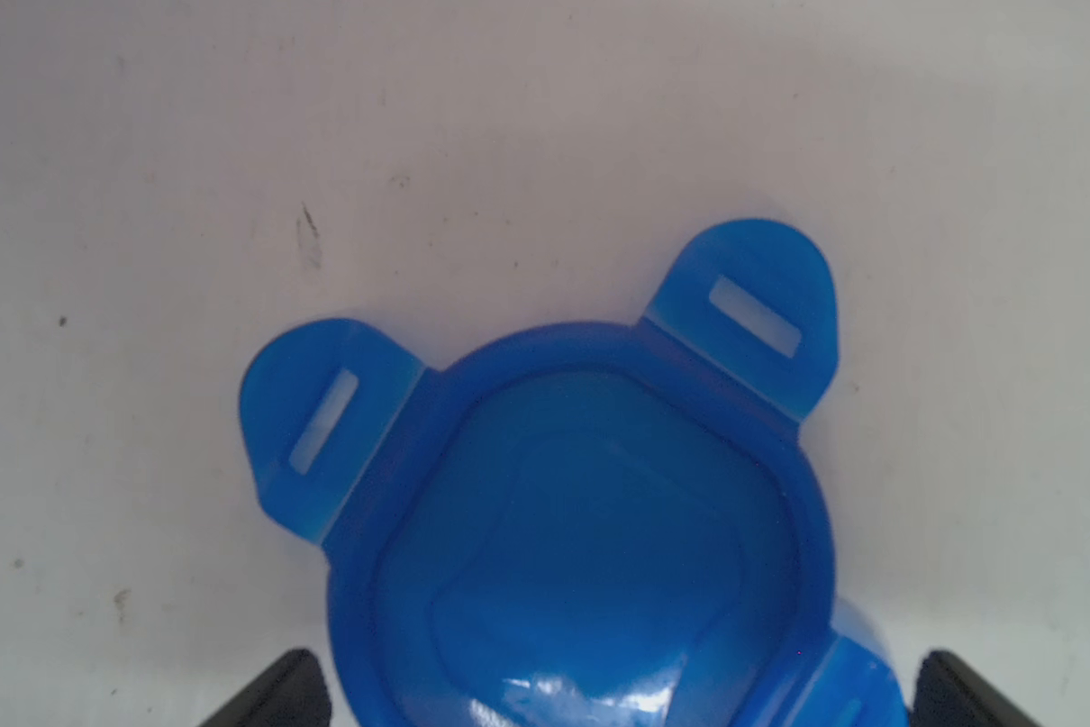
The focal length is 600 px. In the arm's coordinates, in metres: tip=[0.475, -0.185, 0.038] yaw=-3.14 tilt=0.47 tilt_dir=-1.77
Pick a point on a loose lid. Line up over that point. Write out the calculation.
Loose lid: at (594, 552)
Where the gripper would land: (586, 651)
Gap right in the image: about 0.002 m
Gap up in the image: about 0.015 m
Image right, in the arm's axes = (cos(yaw), sin(yaw)) = (cos(-3.14), sin(-3.14)) = (-1.000, -0.002)
Image up, in the arm's axes = (-sin(yaw), cos(yaw)) = (0.002, -1.000)
Move = gap right * image right + gap up * image up = 0.002 * (-1.000, -0.002) + 0.015 * (0.002, -1.000) = (-0.002, -0.015) m
Goal = tip + move = (0.475, -0.185) + (-0.002, -0.015) = (0.473, -0.200) m
Distance to move = sqrt((-0.002)^2 + (-0.015)^2) = 0.015 m
Lined up before moving (within 0.02 m)? 0.015 < 0.02, so yes
